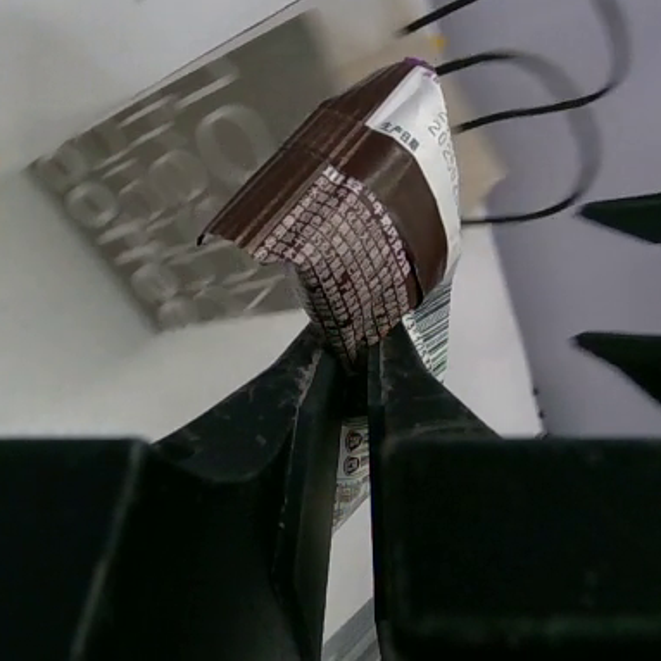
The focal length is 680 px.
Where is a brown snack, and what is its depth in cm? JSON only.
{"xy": [351, 204], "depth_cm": 11.1}
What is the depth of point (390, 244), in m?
0.12
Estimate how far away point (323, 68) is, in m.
0.26
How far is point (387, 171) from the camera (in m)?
0.12
